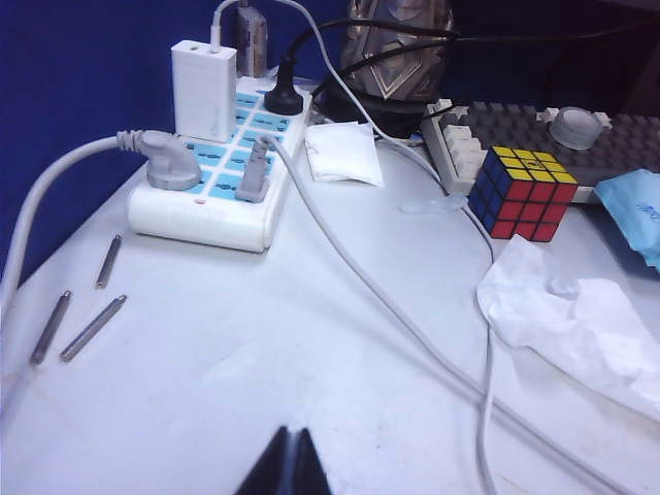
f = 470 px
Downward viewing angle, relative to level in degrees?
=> 37°.
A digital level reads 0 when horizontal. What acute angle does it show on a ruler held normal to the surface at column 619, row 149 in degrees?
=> 82°.
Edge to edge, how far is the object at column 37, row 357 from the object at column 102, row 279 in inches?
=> 0.6 inches.
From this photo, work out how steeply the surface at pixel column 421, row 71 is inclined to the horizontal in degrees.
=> 87°.
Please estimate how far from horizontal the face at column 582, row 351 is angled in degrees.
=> 0°.
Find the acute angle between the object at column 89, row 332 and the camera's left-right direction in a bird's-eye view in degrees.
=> 74°.
